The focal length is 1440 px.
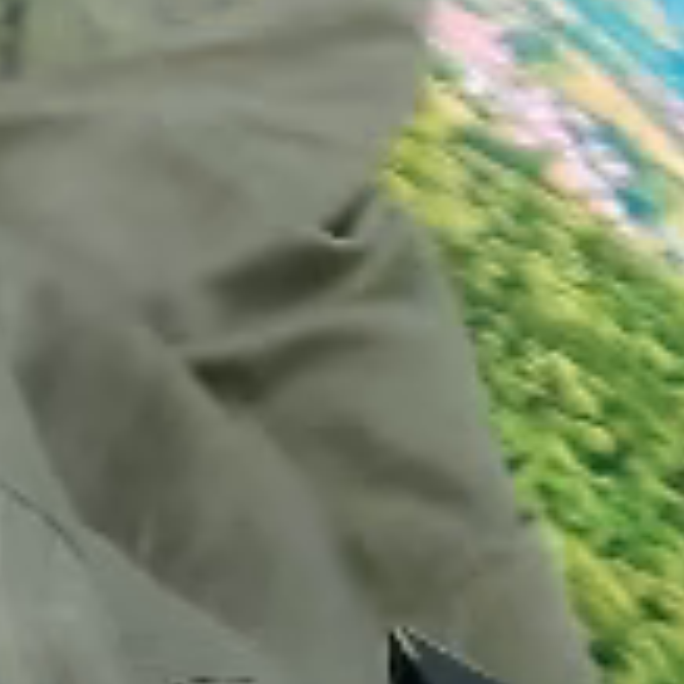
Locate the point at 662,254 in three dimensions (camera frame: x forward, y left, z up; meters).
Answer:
(0.486, -0.102, 0.027)

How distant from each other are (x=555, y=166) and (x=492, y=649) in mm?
177

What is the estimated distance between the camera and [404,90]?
54.1cm

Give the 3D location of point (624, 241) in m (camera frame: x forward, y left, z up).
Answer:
(0.492, -0.091, 0.032)

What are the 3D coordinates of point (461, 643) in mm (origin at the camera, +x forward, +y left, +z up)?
(426, -36, -89)

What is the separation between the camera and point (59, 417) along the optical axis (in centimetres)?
46.7

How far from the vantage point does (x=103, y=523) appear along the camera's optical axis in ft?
1.474

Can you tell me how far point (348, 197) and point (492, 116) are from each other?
59mm

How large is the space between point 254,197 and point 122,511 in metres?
0.124

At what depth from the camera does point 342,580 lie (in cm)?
44.0

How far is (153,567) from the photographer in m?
0.439

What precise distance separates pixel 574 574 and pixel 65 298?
197 millimetres

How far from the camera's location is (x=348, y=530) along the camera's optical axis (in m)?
0.453

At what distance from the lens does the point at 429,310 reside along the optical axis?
49.0cm

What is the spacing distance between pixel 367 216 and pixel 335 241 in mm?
20

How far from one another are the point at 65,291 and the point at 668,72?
8.71 inches

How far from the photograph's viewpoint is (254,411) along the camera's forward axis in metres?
0.476

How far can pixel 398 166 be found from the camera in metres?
0.524
